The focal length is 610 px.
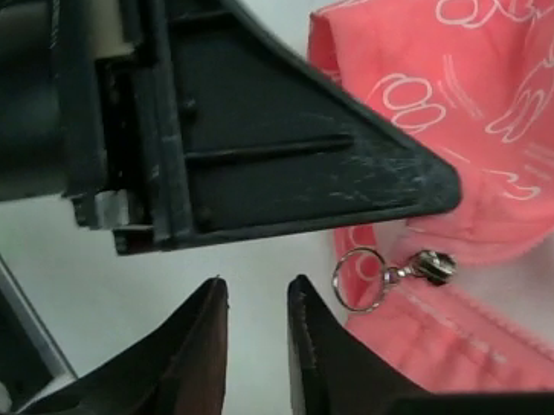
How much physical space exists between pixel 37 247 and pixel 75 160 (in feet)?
0.805

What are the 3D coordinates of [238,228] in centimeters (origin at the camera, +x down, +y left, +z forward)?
(0.6, 1.0, 16.7)

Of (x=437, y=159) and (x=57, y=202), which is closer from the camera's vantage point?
(x=437, y=159)

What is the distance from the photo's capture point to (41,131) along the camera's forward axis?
6.33 inches

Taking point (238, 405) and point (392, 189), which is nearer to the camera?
point (392, 189)

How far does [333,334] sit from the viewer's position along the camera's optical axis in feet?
0.338

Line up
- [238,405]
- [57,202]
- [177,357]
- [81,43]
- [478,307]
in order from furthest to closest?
[57,202], [238,405], [478,307], [81,43], [177,357]

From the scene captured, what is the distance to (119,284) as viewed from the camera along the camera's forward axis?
35.0cm

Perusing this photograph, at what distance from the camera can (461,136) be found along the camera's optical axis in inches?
10.49

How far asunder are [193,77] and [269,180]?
0.036m

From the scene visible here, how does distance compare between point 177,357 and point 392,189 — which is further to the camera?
point 392,189

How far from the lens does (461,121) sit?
276 mm

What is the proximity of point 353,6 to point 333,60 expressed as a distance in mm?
27

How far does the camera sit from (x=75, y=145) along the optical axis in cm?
14.9

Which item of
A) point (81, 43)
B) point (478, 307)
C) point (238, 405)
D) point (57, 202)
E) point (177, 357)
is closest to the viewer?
point (177, 357)

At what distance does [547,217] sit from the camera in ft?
0.565

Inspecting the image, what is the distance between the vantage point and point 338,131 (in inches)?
6.64

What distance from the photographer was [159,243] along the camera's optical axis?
0.160 meters

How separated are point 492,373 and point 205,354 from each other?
94mm

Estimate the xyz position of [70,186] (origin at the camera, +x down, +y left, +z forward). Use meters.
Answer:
(-0.005, 0.051, 0.149)

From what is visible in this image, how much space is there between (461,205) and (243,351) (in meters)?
0.181

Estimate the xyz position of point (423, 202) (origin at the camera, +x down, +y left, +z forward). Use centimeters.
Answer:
(-0.1, -4.0, 16.6)

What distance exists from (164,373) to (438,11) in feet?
0.874
